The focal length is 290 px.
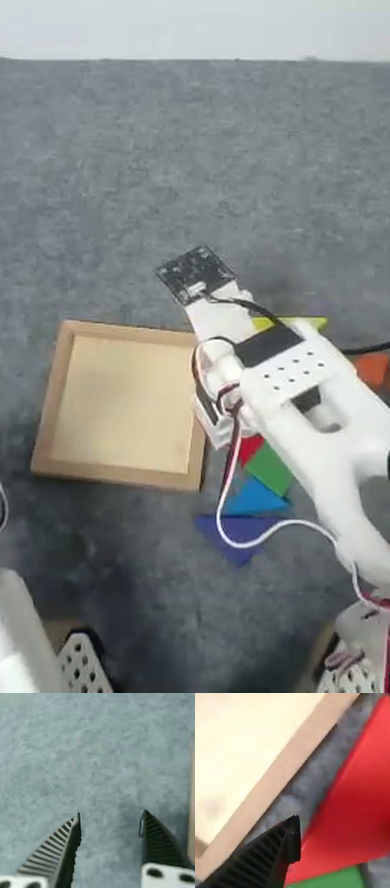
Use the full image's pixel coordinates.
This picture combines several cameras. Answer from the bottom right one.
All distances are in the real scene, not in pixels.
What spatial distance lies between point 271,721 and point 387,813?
0.204 ft

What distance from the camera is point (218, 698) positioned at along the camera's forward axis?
120mm

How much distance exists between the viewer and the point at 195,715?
0.405 ft

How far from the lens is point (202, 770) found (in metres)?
0.13

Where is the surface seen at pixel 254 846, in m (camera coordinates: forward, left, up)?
(0.104, 0.013, -0.020)

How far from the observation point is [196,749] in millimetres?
128

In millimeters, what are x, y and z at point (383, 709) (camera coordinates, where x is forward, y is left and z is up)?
(106, -35, 31)

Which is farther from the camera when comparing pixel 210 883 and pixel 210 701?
pixel 210 701

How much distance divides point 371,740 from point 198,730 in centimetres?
7.1

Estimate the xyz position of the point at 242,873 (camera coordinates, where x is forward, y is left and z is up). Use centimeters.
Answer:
(9.2, 1.5, -2.5)

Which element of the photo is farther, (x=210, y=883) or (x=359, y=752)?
(x=359, y=752)

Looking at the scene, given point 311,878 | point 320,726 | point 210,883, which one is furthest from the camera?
point 311,878

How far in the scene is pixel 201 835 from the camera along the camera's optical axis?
0.14 m

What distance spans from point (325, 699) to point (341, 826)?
0.173 ft

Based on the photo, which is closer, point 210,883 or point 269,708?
point 210,883

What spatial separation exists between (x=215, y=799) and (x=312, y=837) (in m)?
0.05

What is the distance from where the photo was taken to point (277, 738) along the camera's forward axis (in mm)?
123

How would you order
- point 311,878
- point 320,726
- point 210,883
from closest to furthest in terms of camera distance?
point 210,883
point 320,726
point 311,878

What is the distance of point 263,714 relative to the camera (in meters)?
0.12

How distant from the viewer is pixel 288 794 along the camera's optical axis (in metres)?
0.13

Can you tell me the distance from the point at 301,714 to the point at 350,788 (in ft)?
0.12

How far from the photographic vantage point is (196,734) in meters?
0.13

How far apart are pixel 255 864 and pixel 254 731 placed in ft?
0.18
